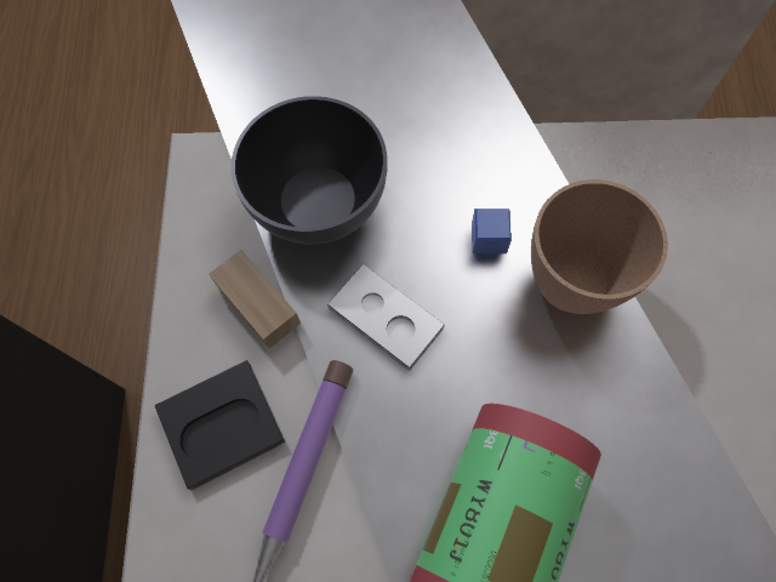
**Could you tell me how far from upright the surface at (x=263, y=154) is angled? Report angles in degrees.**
~23 deg

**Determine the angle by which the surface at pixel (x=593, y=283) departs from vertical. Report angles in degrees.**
~90 deg

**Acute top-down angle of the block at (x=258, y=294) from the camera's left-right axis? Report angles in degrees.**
~49 deg

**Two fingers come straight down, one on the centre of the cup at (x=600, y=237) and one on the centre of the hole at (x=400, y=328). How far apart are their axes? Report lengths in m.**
~0.120 m

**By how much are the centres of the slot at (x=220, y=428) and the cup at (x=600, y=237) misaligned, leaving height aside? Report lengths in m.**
~0.244 m

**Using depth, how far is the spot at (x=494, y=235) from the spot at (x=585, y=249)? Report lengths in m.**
~0.065 m

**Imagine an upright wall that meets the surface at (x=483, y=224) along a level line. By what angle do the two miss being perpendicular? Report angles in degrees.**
~2 deg

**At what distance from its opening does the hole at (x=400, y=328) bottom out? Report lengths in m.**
~0.005 m

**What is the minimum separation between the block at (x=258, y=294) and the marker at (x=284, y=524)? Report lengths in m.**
~0.035 m

